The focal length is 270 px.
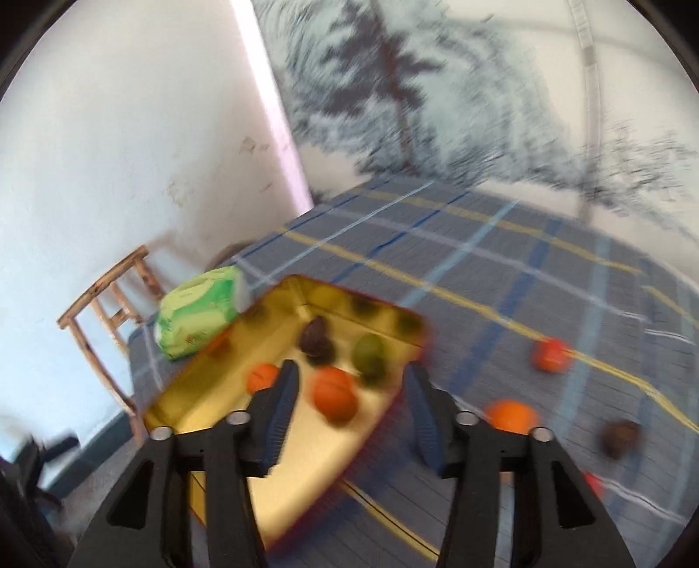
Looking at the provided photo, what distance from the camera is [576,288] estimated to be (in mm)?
257

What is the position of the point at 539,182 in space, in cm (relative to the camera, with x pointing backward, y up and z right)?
(-47.7, 26.6, 44.4)

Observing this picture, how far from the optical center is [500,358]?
0.222 meters

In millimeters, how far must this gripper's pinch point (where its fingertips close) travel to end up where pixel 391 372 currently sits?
121

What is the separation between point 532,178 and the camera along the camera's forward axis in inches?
18.94

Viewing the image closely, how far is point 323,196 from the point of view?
1.015 meters

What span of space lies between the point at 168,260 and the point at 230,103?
63.4 centimetres

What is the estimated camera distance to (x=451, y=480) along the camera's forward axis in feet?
0.502

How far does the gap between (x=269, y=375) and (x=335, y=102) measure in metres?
0.809

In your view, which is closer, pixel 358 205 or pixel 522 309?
pixel 522 309

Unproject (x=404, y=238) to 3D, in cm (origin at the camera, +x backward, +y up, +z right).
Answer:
(-41.2, 9.0, 8.5)

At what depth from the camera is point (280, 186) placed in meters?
1.044

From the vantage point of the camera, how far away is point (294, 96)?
2.424ft

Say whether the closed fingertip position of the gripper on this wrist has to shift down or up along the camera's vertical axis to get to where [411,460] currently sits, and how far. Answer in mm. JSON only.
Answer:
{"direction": "down", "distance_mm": 89}

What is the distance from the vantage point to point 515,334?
0.777 ft

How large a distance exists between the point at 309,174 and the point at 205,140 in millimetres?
436

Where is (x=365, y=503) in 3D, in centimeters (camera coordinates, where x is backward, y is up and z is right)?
(-15.3, -15.2, 1.1)

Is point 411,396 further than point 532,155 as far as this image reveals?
No

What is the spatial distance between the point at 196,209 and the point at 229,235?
178 millimetres

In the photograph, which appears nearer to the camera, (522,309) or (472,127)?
(522,309)

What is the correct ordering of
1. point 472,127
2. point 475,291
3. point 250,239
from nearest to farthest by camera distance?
point 475,291, point 472,127, point 250,239

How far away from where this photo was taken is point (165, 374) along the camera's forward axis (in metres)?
0.283

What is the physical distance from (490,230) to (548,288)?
0.153m

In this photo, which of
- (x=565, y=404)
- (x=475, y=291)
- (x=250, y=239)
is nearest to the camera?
(x=565, y=404)

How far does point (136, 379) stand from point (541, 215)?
0.739 metres

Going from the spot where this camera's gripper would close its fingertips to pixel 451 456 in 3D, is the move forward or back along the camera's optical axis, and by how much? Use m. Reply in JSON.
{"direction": "back", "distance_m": 0.066}

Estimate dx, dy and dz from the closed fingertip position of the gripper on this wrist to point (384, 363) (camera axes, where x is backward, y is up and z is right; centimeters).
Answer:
(-9.5, -2.2, 2.8)
